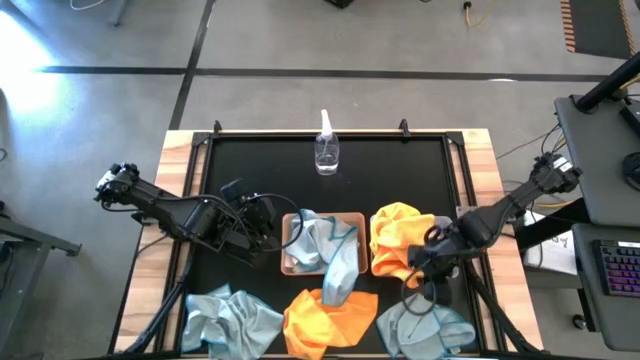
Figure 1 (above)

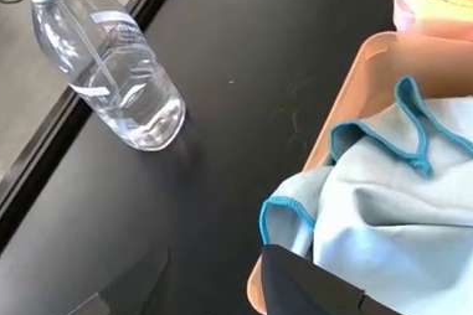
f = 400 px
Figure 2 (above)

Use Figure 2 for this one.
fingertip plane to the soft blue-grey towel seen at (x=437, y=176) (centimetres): 16.7
